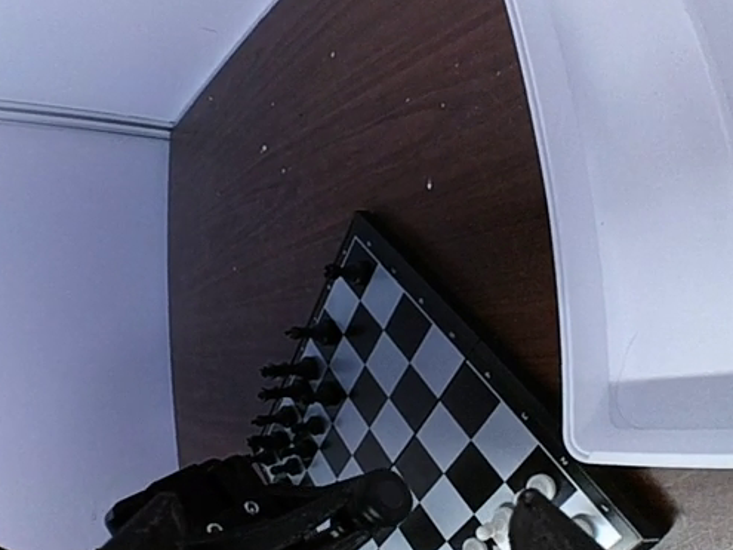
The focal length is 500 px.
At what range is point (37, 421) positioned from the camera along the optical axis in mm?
638

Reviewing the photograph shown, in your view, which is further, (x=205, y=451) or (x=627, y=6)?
(x=205, y=451)

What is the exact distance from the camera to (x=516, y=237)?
0.884 feet

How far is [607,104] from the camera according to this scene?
0.219 m

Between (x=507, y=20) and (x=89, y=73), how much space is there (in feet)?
2.121

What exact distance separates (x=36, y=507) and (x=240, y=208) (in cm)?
57.5

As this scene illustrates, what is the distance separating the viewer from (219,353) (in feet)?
1.948

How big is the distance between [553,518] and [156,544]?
7.3 cm

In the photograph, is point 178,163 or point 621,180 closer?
point 621,180

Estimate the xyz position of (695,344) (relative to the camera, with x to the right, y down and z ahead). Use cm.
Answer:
(14.3, 3.1, 18.6)

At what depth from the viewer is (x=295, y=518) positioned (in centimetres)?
14.3

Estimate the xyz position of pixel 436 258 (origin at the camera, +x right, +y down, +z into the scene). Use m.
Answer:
(0.044, -0.010, 0.317)

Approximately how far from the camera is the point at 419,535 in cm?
29.4

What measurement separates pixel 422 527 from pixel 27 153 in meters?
0.813

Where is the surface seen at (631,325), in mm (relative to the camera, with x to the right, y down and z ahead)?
(123, 24, 211)

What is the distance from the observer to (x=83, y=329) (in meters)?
0.711

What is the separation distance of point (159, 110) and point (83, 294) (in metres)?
0.340

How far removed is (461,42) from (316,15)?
207 millimetres

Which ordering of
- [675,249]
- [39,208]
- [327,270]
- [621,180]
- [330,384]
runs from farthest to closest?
[39,208], [330,384], [327,270], [621,180], [675,249]

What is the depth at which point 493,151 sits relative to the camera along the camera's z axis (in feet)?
0.922

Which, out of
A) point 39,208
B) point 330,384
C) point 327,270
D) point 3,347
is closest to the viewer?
point 327,270

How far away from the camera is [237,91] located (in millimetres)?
582

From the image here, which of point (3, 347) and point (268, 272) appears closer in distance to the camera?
point (268, 272)
